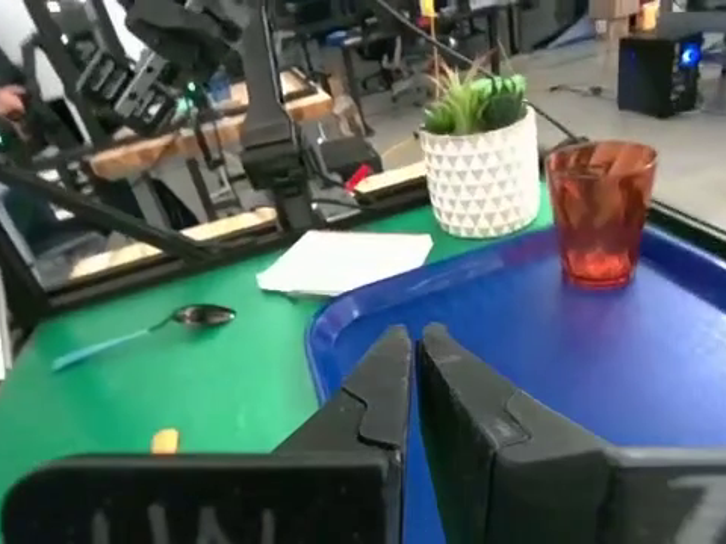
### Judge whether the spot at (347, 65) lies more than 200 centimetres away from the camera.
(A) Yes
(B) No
A

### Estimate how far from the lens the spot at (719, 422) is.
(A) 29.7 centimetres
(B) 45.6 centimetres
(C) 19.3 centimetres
A

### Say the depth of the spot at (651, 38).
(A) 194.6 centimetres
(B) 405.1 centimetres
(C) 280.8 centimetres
C

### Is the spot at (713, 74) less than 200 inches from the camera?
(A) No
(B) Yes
B

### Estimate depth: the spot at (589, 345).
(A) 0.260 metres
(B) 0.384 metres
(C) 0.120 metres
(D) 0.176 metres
B

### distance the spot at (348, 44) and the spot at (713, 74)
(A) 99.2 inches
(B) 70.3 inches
A

